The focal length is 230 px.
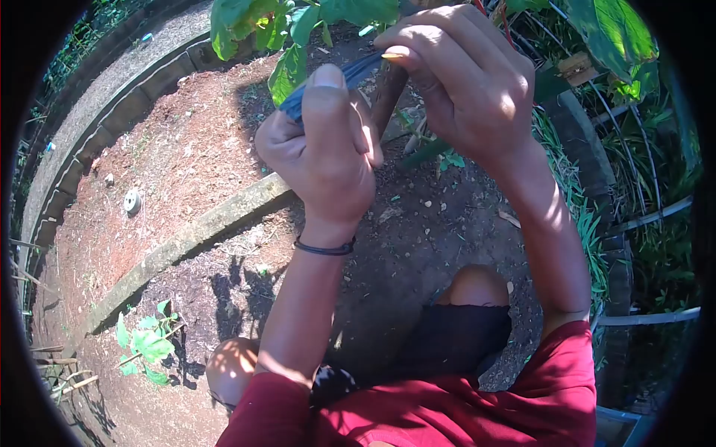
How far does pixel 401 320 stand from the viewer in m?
0.730

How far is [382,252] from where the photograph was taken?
29.57 inches

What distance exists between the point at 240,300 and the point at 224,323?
0.097 m

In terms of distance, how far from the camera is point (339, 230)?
0.543ft

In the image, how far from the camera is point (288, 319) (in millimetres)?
211

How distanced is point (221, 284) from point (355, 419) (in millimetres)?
584

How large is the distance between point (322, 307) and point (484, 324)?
25.5 centimetres

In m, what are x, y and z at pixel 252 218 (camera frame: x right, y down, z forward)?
(-0.341, -0.035, 0.663)

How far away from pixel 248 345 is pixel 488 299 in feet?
1.261

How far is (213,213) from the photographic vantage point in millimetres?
577

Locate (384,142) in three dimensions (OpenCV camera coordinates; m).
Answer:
(0.078, -0.293, 0.732)

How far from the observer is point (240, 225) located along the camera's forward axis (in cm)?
64.7

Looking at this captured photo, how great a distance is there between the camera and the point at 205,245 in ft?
1.958

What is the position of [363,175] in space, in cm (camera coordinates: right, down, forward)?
(0.1, -3.0, 12.3)

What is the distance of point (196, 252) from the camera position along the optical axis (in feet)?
1.918

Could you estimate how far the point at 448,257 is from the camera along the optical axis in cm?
79.2
